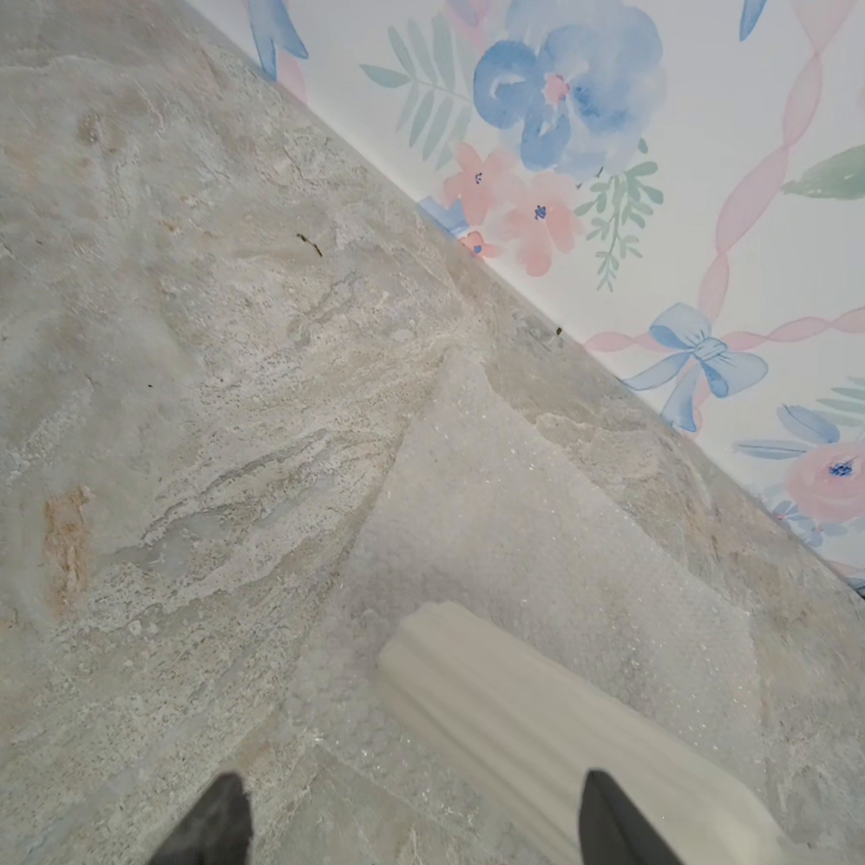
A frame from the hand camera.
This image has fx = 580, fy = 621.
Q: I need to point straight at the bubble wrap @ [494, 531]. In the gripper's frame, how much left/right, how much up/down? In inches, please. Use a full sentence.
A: The in-plane displacement from the gripper axis to the bubble wrap @ [494, 531] amounts to 2.3 in right and 5.9 in down.
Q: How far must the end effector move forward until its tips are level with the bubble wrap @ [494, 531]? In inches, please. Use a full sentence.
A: The forward offset of the bubble wrap @ [494, 531] from the gripper's fingertips along the tool axis is 11.9 in.
